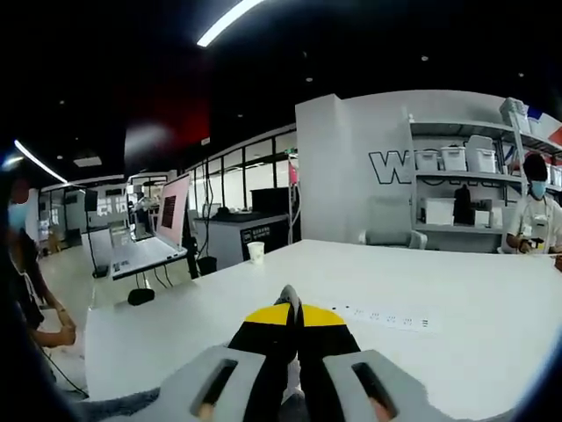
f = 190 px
### Is distance camera to point (x=382, y=188) smaller than 1 metre? Yes or no?
no

### Is distance camera to point (x=236, y=259) smaller than 4 metres? Yes or no?
yes

### Is distance camera to point (x=281, y=274) smaller than 0.4 metres? Yes or no?
no

